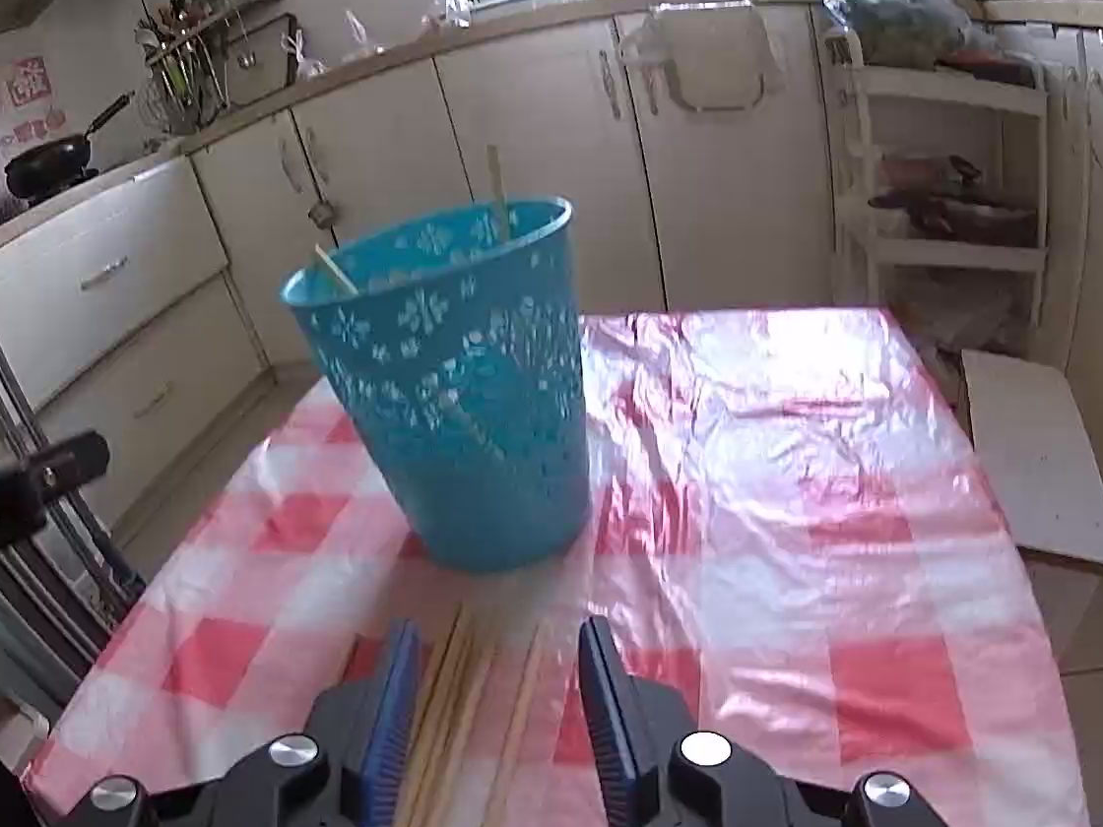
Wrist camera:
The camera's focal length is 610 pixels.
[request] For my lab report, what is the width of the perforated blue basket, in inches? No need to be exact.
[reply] 4
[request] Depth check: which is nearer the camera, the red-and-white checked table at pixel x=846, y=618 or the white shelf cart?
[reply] red-and-white checked table
